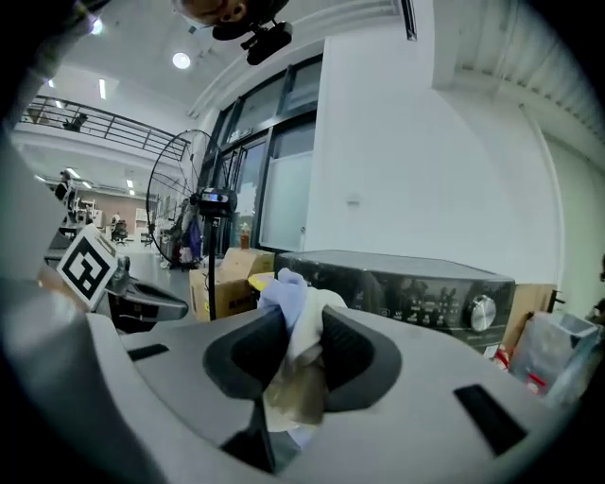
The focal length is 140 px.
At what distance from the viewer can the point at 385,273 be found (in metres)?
0.245

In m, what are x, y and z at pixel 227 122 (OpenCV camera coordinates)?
(-2.101, -3.039, 2.904)

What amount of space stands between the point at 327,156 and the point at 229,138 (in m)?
3.210

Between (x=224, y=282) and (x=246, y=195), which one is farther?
(x=246, y=195)

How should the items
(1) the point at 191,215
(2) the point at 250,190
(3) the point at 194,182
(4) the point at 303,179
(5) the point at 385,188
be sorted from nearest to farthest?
(5) the point at 385,188 < (4) the point at 303,179 < (2) the point at 250,190 < (1) the point at 191,215 < (3) the point at 194,182

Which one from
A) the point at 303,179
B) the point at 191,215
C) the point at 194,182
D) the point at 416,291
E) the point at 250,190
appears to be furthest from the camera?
the point at 194,182

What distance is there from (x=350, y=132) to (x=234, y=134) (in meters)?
2.581

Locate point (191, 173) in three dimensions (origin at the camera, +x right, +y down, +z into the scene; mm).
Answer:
(-3067, -1688, 3021)

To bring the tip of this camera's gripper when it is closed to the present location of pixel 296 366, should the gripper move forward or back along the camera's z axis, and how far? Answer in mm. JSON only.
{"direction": "back", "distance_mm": 29}

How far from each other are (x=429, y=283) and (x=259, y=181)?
2.165 metres

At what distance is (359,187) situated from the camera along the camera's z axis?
3.324 ft

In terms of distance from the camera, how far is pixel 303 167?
167.3cm

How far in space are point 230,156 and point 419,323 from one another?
3492 millimetres

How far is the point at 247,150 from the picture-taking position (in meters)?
2.310

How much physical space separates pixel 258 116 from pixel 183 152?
3.179m

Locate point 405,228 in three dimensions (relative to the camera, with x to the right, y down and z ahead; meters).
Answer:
(0.663, -0.056, 0.850)

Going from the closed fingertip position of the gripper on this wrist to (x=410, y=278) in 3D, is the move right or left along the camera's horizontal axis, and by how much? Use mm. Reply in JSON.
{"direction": "right", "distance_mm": 196}

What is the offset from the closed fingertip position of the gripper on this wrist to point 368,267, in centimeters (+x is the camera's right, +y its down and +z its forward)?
(13.9, 1.2, 18.1)

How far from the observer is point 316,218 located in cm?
116.8

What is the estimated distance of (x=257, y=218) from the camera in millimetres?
1933

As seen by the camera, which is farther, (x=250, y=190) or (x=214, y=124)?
(x=214, y=124)

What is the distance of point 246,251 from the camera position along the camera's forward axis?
4.738 feet

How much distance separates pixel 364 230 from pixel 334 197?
357mm

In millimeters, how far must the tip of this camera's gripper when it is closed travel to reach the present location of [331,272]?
203

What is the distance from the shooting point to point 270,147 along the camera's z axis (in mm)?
1940

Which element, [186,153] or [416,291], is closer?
[416,291]

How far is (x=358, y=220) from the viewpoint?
1.009 m
